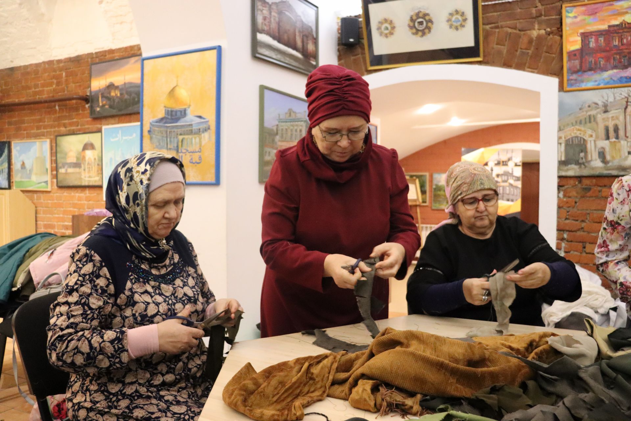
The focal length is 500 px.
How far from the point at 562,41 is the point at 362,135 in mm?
3422

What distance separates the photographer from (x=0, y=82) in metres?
7.38

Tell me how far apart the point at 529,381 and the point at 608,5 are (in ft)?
13.2

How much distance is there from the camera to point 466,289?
6.10ft

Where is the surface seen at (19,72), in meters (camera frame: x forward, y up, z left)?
(7.17, 1.99, 4.27)

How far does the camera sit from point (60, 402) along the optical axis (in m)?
2.22

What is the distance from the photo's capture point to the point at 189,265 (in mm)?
1863

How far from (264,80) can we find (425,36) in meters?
1.77

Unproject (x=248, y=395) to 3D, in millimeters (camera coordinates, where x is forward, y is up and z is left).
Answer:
(1213, -450, 163)

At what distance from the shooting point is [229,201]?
3596 mm

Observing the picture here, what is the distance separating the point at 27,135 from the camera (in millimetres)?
7188

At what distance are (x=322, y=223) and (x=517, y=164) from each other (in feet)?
28.4

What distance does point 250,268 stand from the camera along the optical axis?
382 cm

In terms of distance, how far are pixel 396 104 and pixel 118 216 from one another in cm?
453

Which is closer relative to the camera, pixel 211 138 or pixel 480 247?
pixel 480 247

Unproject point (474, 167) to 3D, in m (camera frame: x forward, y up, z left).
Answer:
(2.21, 0.19, -0.70)

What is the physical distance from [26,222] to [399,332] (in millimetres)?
7257

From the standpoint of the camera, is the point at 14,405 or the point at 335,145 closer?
the point at 335,145

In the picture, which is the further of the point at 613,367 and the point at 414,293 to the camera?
the point at 414,293

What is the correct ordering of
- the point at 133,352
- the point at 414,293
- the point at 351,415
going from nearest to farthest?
1. the point at 351,415
2. the point at 133,352
3. the point at 414,293

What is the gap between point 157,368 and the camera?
1.60 m

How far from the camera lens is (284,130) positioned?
165 inches

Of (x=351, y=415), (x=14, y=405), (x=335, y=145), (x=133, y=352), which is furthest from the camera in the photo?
(x=14, y=405)
